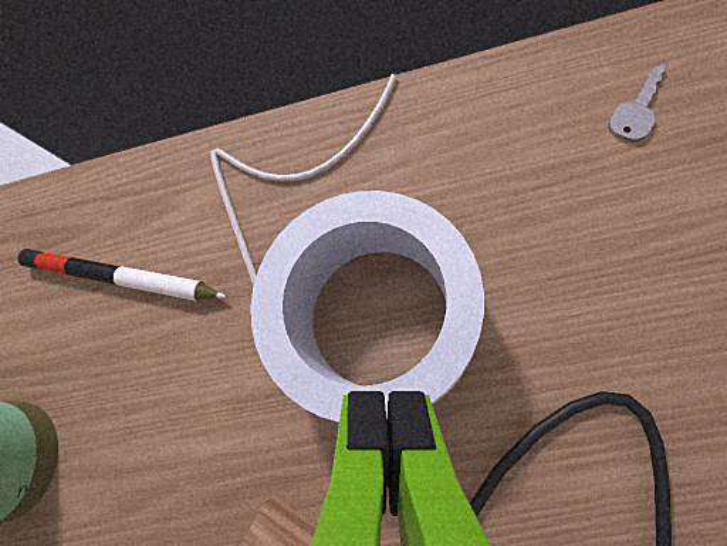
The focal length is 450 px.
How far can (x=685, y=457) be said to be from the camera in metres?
0.21

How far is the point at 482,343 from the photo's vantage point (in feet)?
0.78

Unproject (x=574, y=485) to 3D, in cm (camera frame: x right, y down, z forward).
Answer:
(9.9, 9.9, 21.3)

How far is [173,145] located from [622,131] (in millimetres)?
278

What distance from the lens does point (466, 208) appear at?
0.26m

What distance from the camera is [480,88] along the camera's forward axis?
0.908ft

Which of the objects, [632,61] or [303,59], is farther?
[303,59]

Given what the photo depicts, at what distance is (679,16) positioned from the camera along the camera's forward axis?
264 mm

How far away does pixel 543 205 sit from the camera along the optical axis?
0.25 metres

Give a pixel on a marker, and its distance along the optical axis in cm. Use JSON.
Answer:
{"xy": [118, 275], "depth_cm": 27.8}

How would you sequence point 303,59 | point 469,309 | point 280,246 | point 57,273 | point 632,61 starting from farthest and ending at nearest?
point 303,59, point 57,273, point 632,61, point 280,246, point 469,309

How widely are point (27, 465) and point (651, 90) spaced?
0.40 m

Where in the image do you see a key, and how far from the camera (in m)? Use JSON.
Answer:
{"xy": [636, 113], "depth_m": 0.250}

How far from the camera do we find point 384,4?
0.67 m

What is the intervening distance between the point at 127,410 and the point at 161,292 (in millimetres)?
71

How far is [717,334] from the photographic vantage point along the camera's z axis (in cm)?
21.8

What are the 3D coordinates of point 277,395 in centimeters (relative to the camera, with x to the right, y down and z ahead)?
(-4.7, 6.8, 25.1)

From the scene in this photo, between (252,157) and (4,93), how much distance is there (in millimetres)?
664

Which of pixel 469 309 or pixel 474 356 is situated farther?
pixel 474 356
